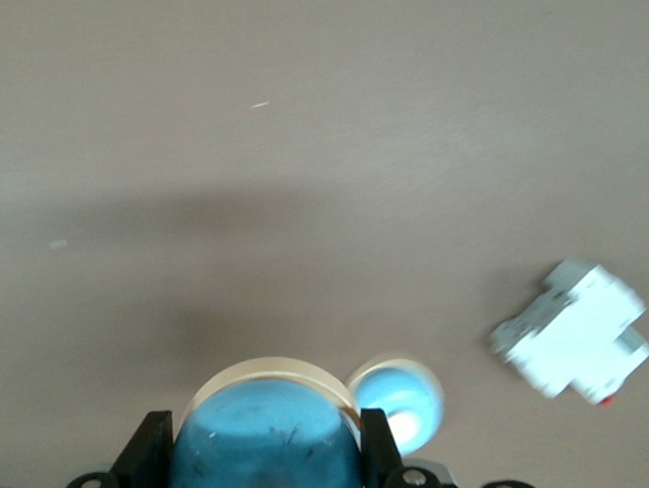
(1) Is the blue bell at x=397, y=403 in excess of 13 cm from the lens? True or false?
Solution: true
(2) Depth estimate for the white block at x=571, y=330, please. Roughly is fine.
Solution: 31 cm
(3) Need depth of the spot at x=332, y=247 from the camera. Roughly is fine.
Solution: 33 cm
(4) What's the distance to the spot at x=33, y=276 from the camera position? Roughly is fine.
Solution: 32 cm
